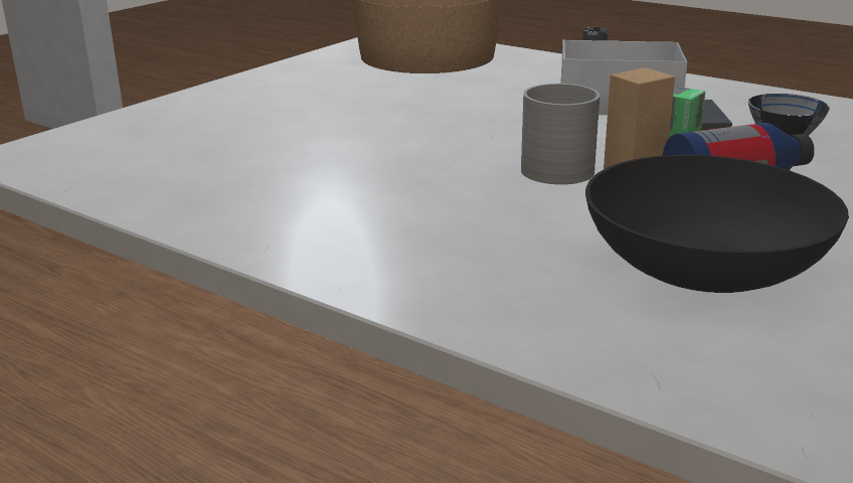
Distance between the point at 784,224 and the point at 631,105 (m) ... 0.18
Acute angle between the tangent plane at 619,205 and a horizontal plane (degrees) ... 53
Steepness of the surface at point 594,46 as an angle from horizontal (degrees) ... 88
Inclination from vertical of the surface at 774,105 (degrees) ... 25
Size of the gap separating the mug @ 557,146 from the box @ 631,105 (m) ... 0.01
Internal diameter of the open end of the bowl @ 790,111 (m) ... 0.08
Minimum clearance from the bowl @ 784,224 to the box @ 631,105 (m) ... 0.07
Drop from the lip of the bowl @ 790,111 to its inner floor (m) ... 0.03
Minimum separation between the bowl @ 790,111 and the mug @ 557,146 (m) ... 0.19
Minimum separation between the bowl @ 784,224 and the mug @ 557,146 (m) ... 0.10
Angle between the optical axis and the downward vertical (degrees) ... 65
